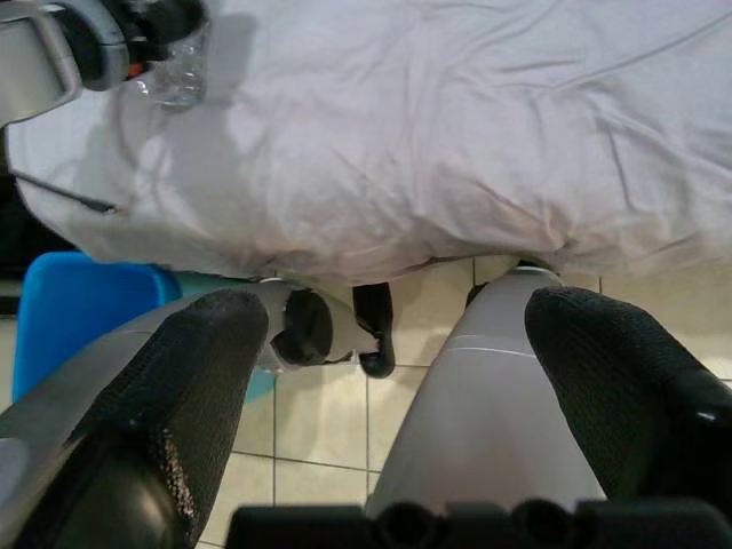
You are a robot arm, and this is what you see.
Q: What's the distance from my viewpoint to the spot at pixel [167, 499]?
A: About 64 millimetres
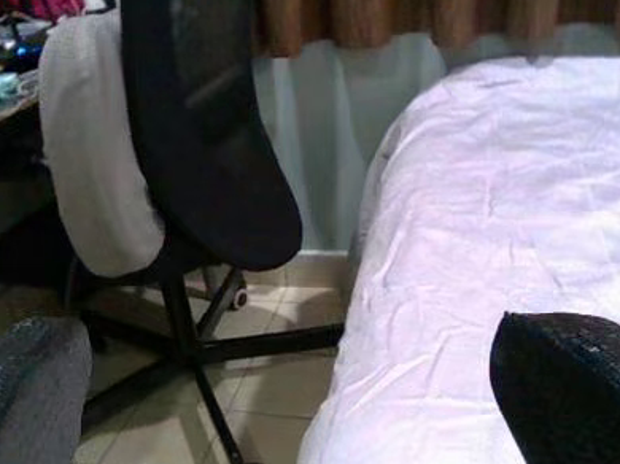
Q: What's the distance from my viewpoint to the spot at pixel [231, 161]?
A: About 954 millimetres
